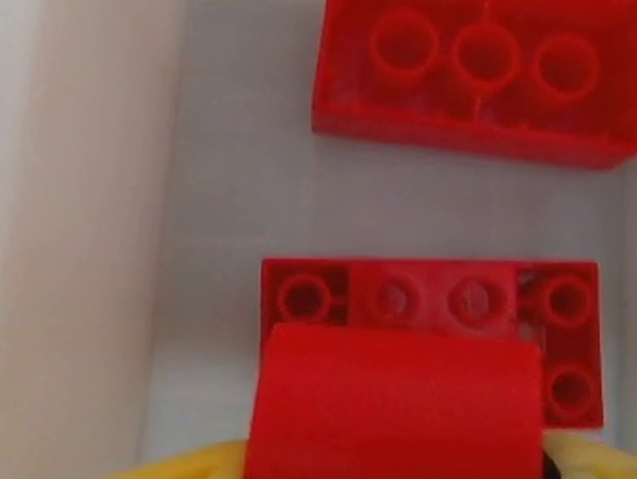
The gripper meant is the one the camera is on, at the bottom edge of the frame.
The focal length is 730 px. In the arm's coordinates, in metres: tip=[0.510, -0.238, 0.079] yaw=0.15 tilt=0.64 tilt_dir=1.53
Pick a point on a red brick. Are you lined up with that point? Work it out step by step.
Red brick: pixel (390, 474)
Going straight down, the gripper lands at: (385, 476)
Gap right in the image ≈ -0.003 m
Gap up in the image ≈ 0.003 m
Image right, in the arm's axes = (cos(yaw), sin(yaw)) = (cos(0.15), sin(0.15)) = (0.989, 0.149)
Image up, in the arm's axes = (-sin(yaw), cos(yaw)) = (-0.149, 0.989)
Move = gap right · image right + gap up · image up = -0.003 · (0.989, 0.149) + 0.003 · (-0.149, 0.989) = (-0.003, 0.003) m
New position = tip + move = (0.510, -0.238) + (-0.003, 0.003) = (0.507, -0.235) m
Length of the move = √((-0.003)² + 0.003²) = 0.004 m
Lined up (within 0.02 m)? 0.004 < 0.02, so yes
